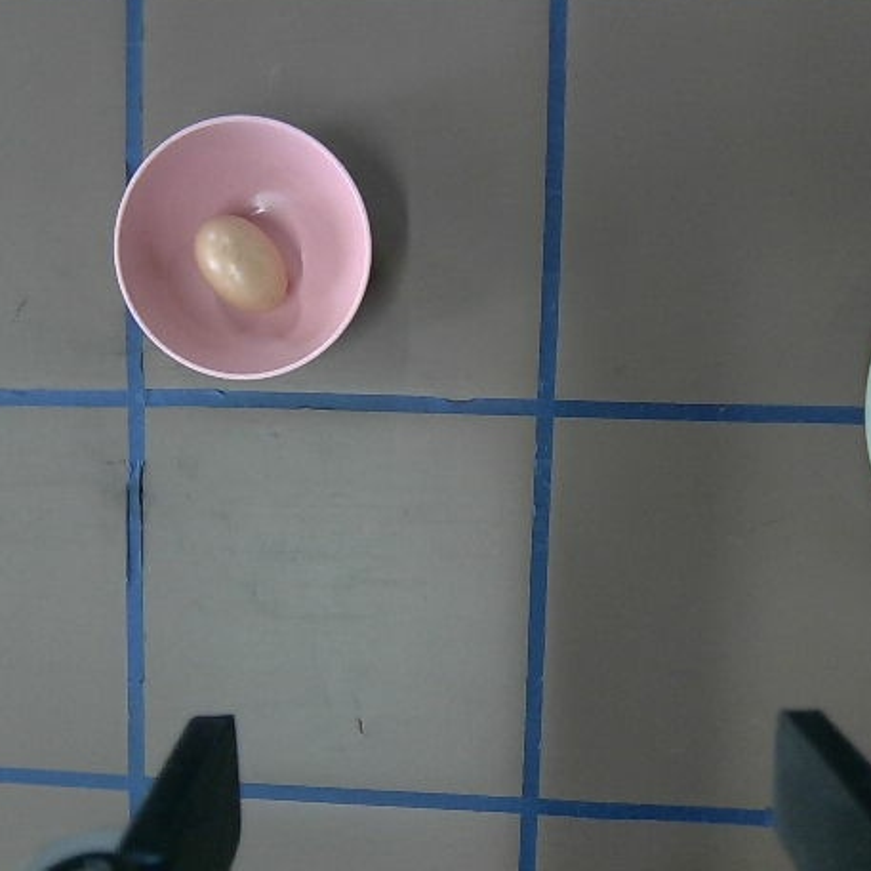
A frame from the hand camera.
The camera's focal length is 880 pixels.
Question: If only the right half of the picture were blacked out, would the pink bowl located at x=250, y=166 be mostly blacked out too?
[A] yes
[B] no
Answer: B

Question: If the pink bowl located at x=250, y=166 were pushed to the left in the image, would it end up nearer the photo's centre?
[A] yes
[B] no
Answer: B

